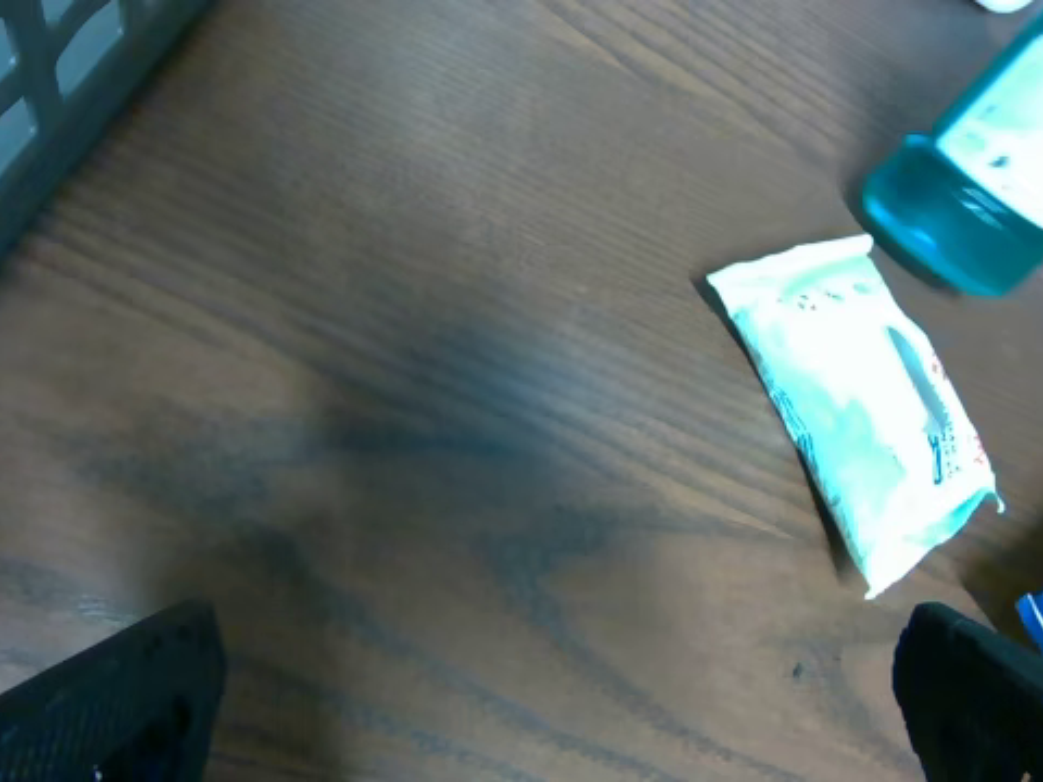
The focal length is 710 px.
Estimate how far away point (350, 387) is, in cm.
20.1
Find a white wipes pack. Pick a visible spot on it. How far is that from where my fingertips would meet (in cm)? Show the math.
Where the fingertips would meet: at (547, 642), depth: about 9.5 cm
White wipes pack: at (861, 392), depth: about 24.4 cm
Forward = object depth - fingertip depth = 24.4 - 9.5 = 14.9 cm
Right of the fingertips: about 10.7 cm
Down from the fingertips: about -3.4 cm
Distance = sqrt(forward^2 + right^2 + down^2) = sqrt(14.9^2 + 10.7^2 + (-3.4)^2) = 18.7 cm
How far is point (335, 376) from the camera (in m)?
0.200
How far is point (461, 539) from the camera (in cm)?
19.9
